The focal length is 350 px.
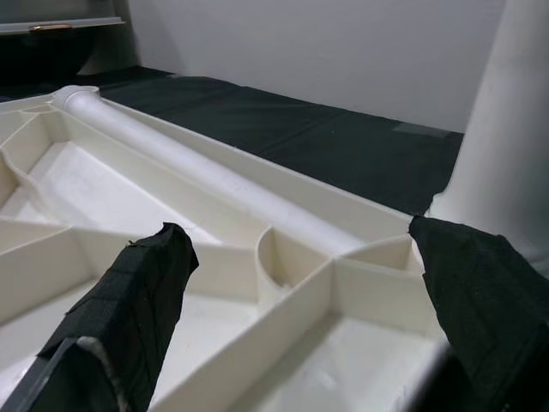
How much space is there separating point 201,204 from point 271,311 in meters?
0.111

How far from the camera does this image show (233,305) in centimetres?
17.6

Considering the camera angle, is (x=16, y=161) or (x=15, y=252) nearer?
(x=15, y=252)

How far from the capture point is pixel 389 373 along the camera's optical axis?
14.0cm

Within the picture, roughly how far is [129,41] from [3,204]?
0.707 metres

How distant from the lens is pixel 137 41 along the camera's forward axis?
31.85 inches

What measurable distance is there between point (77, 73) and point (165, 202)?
2.462 feet

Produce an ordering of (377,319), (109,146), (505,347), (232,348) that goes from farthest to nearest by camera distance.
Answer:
(109,146)
(377,319)
(232,348)
(505,347)

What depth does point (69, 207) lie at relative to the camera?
24.6cm

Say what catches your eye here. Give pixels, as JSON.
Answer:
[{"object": "ribs", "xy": [300, 284]}]

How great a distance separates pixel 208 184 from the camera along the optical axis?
0.229 m

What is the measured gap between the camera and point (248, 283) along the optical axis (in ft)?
0.579

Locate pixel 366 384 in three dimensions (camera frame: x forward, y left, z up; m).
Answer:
(0.137, -0.033, -0.067)

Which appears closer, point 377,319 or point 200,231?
point 377,319

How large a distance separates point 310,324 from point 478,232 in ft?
0.317

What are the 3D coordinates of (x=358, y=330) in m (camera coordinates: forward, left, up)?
(0.158, -0.034, -0.054)

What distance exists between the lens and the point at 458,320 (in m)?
0.078

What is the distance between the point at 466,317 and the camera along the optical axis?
0.076 m
